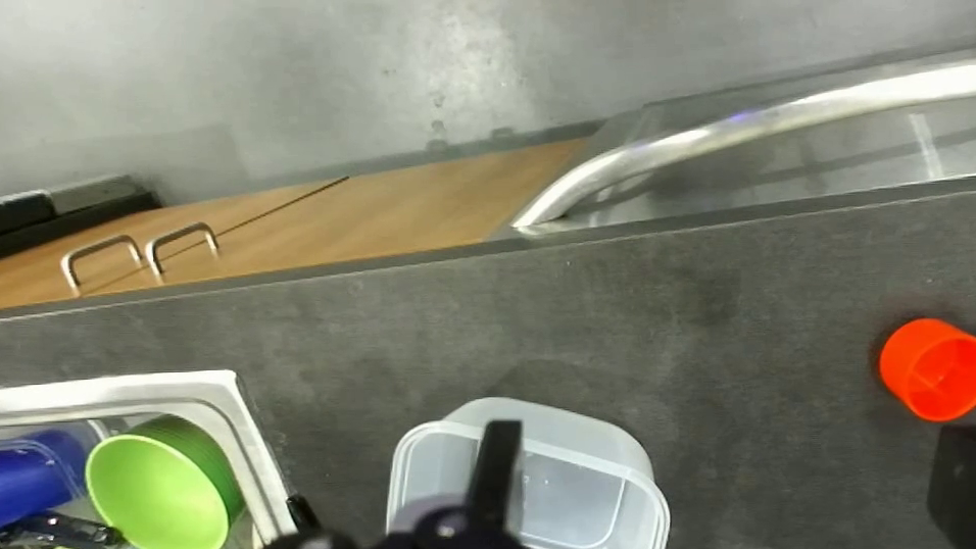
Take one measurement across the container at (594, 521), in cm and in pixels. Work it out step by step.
True size ≈ 16.9 cm
Edges: (398, 446), (668, 526)
Apparent size = √((668 − 398)² + (526 − 446)²) = 282 px
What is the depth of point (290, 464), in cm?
59.5
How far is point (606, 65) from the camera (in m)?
1.215
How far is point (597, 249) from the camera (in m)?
0.467
